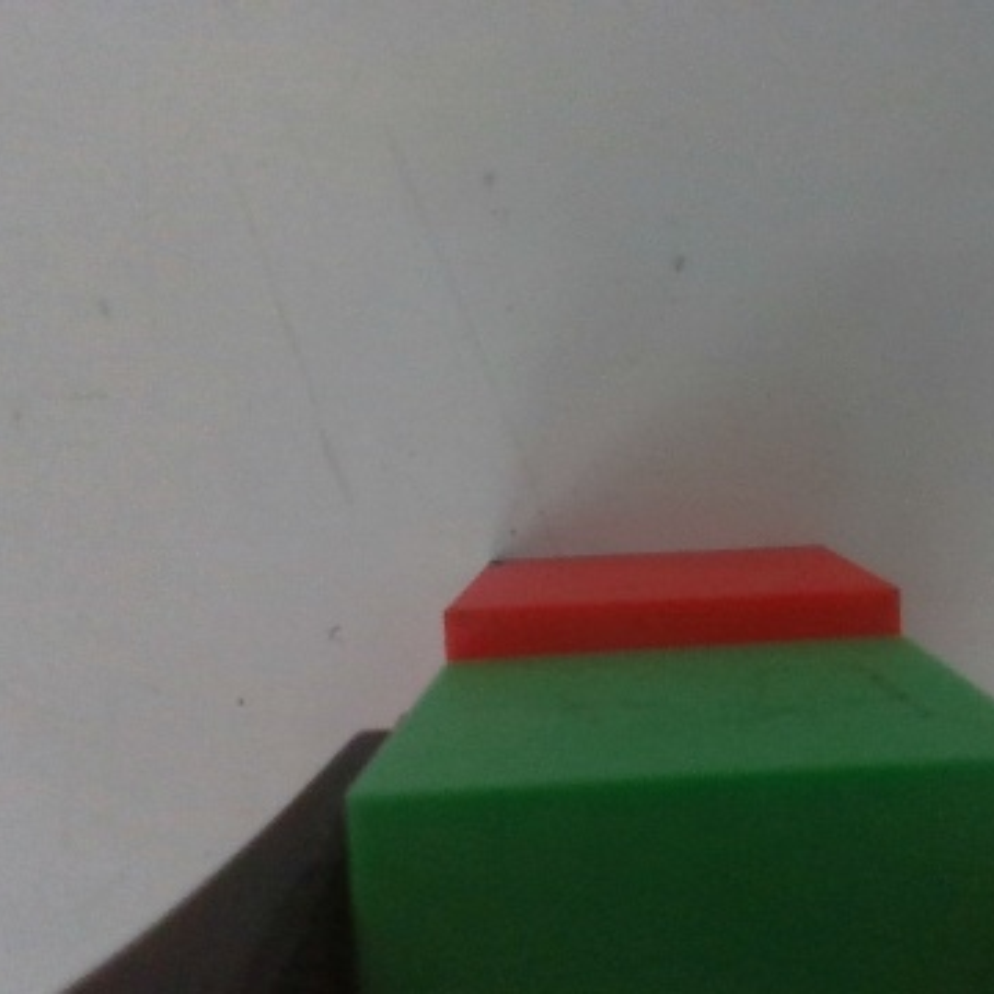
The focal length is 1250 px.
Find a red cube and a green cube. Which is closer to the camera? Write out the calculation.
Red cube: at (675, 597), depth ≈ 15.2 cm
Green cube: at (716, 813), depth ≈ 8.6 cm
Comparison: 8.6 < 15.2
Answer: green cube
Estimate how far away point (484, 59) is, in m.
0.174
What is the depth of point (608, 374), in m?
0.177
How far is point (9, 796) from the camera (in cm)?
18.0
